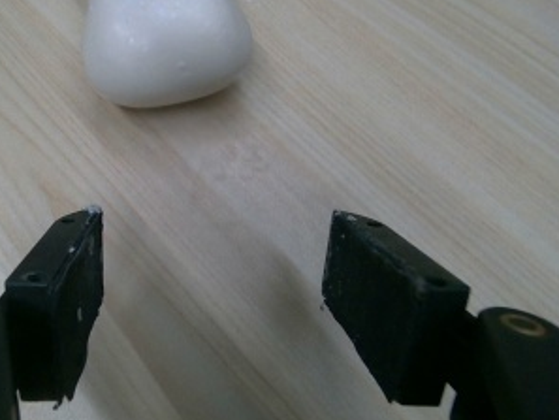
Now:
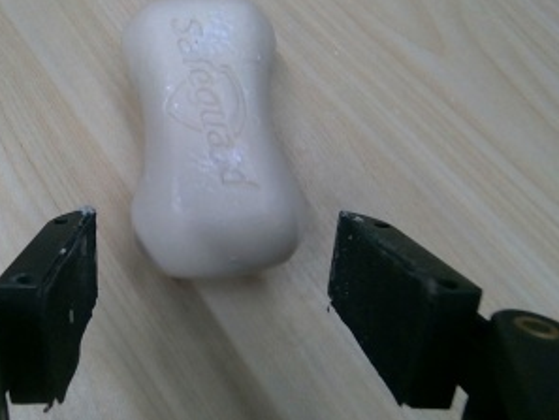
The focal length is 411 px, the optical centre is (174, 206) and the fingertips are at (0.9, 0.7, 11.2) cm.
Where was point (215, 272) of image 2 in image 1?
[168, 86]
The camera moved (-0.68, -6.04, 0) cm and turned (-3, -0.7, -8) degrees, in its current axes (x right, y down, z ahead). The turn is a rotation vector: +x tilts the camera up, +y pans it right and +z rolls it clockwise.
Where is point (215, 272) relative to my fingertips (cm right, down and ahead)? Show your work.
Match in image 1: (168, 86)
Lens distortion: small
Corrected for the turn = (168, 86) rotated by (3, 0.7, 8) degrees = (192, 63)
Shift in y = 63 - 272 = -209 px
Pixels from centre = 63 - 206 = -143 px
Depth = (focal length * move down - pixels from centre * move ahead) / shift = (411 * (-6.04) - (-143) * 0) / (-209) = (-2482.44 - 0) / (-209) = -2482.44 / (-209) = 11.9 cm
Right of the camera = (x - centre x) * depth / focal length = (215 - 174) * 11.9 / 411 = 1.2 cm
Down from the camera = (y - centre y) * depth / focal length = (272 - 206) * 11.9 / 411 = 1.9 cm
From the fingertips = (right, down, depth) - fingertips = (1.2, 1.9, 11.9) - (0.9, 0.7, 11.2) = (0.3, 1.2, 0.7) cm
Between the fingers? maybe
